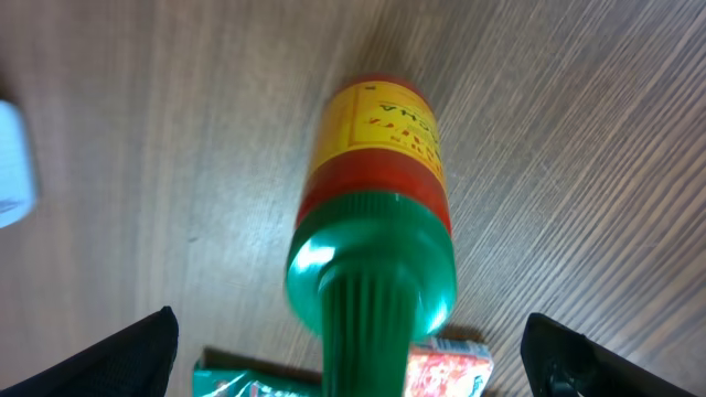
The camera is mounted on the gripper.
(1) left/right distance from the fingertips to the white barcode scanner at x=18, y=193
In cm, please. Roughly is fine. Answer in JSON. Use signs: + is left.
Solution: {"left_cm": 23}
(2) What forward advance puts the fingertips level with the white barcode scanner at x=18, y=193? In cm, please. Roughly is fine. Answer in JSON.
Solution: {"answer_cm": 15}
